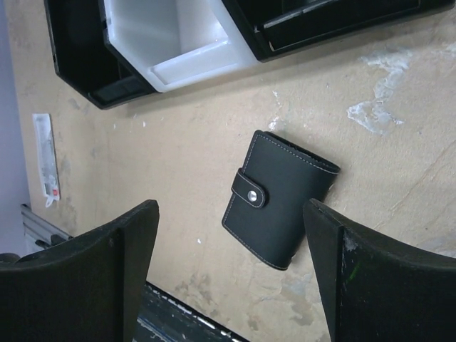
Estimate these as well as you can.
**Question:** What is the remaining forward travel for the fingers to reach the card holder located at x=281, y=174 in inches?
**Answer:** 2.4

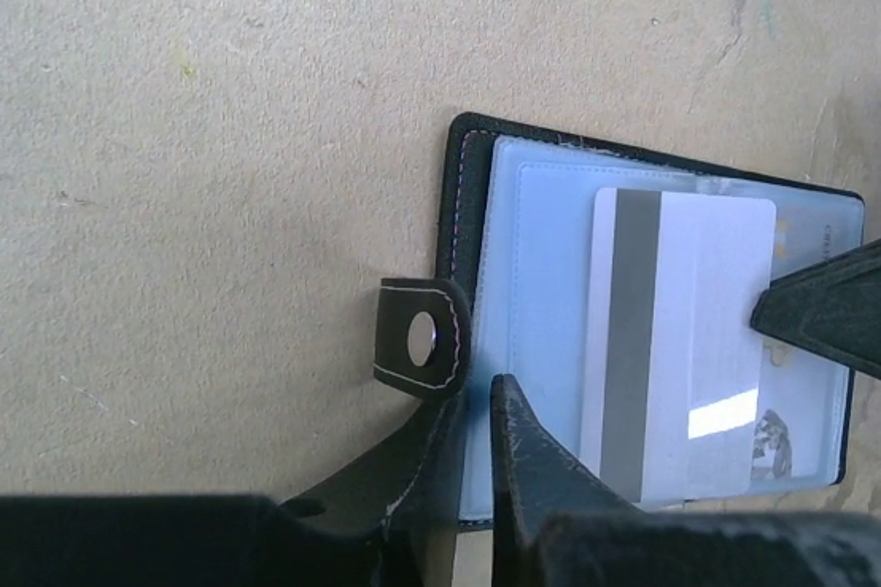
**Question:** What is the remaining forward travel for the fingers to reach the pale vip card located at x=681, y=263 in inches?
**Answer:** 1.5

